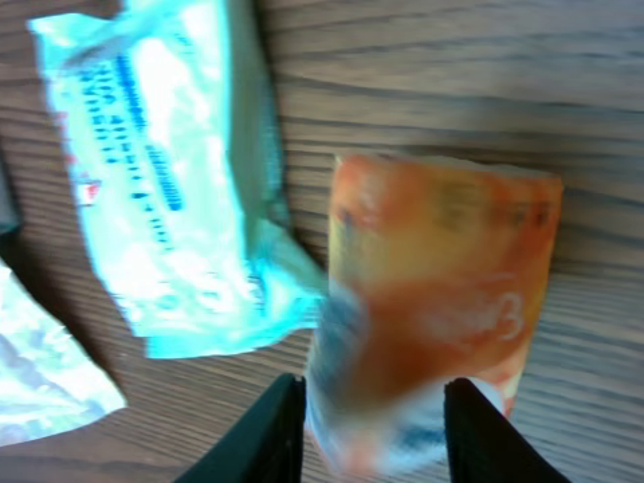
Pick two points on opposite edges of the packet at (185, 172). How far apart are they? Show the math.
Actual size ≈ 6.0 cm
Edge pixels: (76, 203), (278, 147)
Size in pixels = √((278 − 76)² + (203 − 147)²) = 210 px
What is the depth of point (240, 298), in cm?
12.8
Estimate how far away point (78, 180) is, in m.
0.124
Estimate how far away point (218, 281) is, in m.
0.127
